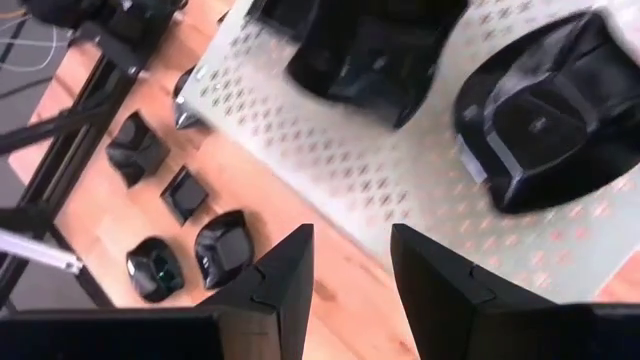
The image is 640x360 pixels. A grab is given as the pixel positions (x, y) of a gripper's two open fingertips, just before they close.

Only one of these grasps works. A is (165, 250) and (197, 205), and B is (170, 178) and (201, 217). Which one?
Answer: B

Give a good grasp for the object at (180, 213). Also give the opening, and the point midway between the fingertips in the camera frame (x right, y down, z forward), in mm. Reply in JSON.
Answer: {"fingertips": [[171, 219], [203, 172]], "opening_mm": 85, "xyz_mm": [-194, 23, 454]}

